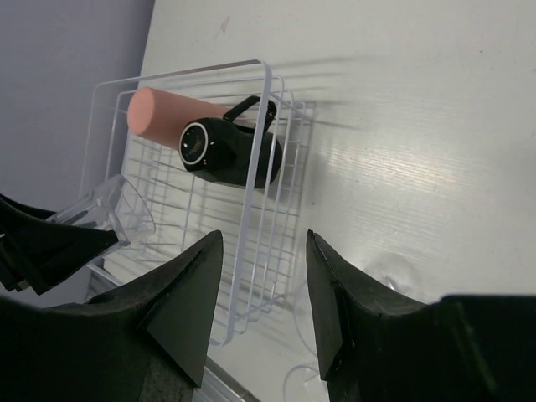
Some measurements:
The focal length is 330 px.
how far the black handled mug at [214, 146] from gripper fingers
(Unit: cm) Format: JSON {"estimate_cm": 22.0}
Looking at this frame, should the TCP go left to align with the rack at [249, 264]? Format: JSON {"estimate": true}
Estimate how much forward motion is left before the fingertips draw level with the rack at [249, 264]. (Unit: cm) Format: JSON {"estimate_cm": 15.1}
